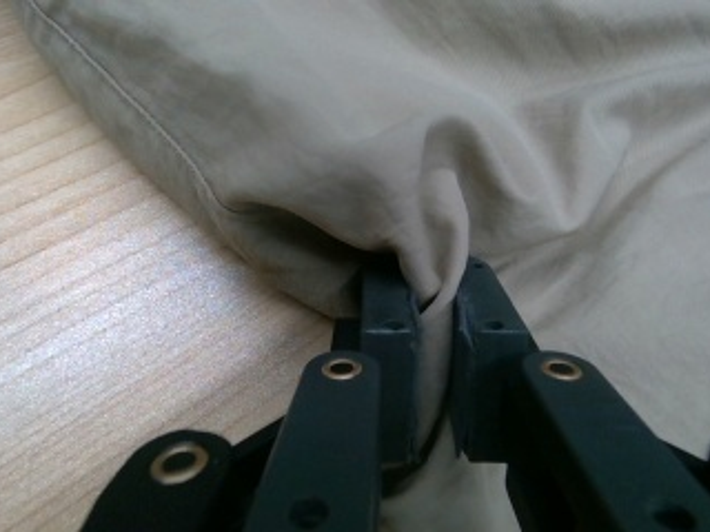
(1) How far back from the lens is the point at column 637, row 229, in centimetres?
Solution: Depth: 13.4 cm.
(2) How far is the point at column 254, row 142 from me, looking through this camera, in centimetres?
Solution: 9.3 cm or so.
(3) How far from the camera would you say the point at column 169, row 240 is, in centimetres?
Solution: 11.5 cm from the camera.
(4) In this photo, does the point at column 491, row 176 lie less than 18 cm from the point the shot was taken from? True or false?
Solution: True.
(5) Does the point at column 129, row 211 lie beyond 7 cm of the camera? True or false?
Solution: True.
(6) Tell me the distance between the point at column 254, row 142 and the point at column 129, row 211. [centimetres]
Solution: That's roughly 4.3 cm.
